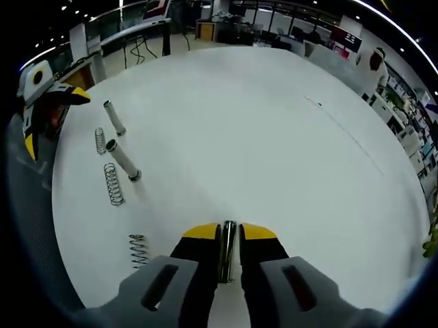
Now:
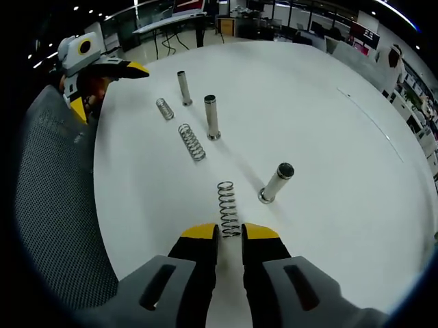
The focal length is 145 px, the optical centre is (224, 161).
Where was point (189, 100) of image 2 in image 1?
[123, 129]
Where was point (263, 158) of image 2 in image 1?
[182, 206]
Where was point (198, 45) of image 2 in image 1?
[164, 53]
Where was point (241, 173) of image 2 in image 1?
[157, 222]
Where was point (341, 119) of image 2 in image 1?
[304, 138]
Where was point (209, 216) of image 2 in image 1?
[130, 262]
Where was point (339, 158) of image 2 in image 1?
[291, 195]
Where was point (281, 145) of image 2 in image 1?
[208, 187]
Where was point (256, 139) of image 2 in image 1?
[179, 180]
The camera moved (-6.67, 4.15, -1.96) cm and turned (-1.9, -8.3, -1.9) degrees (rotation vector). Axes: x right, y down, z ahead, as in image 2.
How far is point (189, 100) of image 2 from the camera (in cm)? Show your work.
Same point in image 1: (123, 129)
Lens distortion: too large to triangulate
Depth: about 21.4 cm
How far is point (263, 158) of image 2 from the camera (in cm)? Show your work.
Same point in image 1: (182, 206)
Lens distortion: small
Without the rotation = (182, 206) rotated by (1.9, 8.3, 1.9) degrees = (203, 198)
Shift in x = 203 - 263 = -60 px
Pixels from centre = 203 - 224 = -21 px
Depth = (focal length * move right - pixels from centre * move ahead) / shift = (145 * (-6.67) - (-21) * (-1.96)) / (-60) = (-967.15 - 41.16) / (-60) = -1008.31 / (-60) = 16.8 cm
